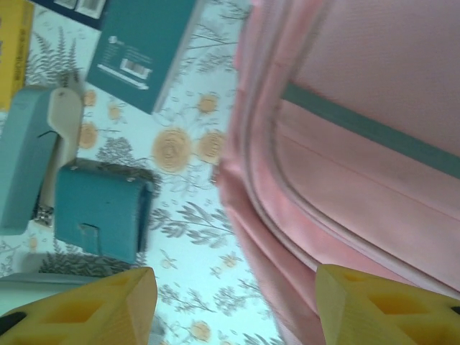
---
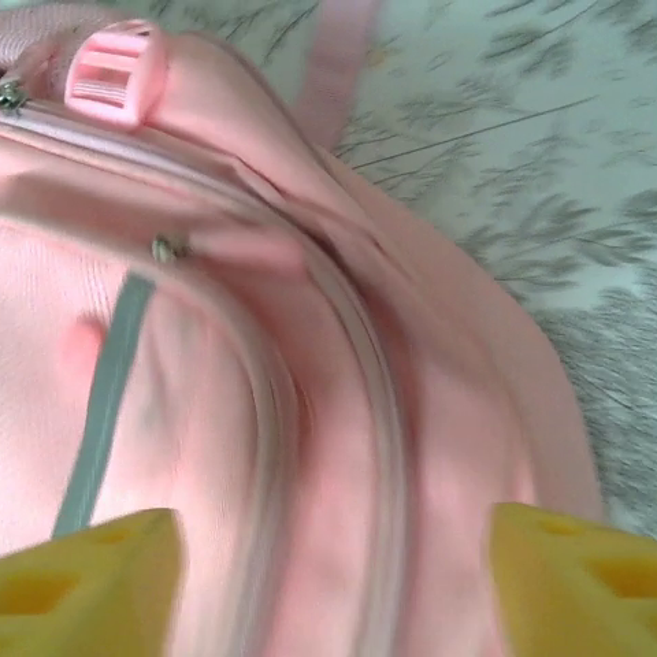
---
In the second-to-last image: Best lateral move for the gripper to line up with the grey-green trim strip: right.
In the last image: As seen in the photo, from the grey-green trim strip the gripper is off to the right.
